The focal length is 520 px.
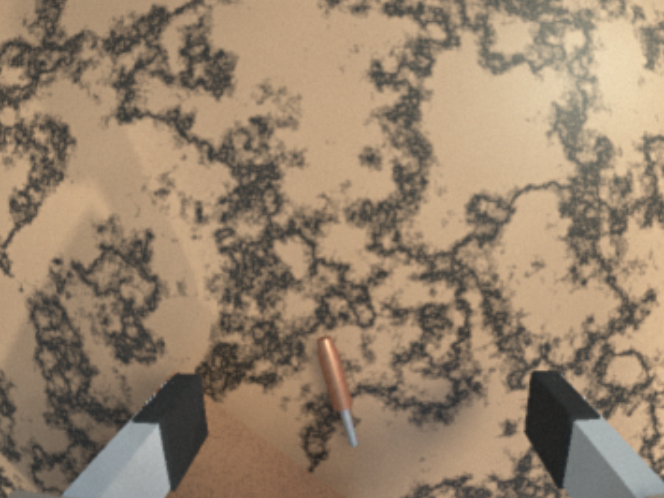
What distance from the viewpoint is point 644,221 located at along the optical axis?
0.181 m

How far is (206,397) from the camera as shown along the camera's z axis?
0.196 metres

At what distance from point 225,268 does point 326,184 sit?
4.9cm

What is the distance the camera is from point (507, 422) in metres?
0.195

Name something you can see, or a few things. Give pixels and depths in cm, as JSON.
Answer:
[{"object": "plug", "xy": [337, 384], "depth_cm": 18.7}]

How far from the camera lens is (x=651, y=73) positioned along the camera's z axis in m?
0.172

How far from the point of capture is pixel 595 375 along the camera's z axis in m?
0.190

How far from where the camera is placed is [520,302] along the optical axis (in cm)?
18.8

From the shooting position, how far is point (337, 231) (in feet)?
0.615

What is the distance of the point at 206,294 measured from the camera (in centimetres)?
19.3

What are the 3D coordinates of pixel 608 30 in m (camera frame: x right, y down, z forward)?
(0.106, -0.089, 0.171)

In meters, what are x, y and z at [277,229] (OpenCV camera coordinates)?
(-0.020, -0.007, 0.188)
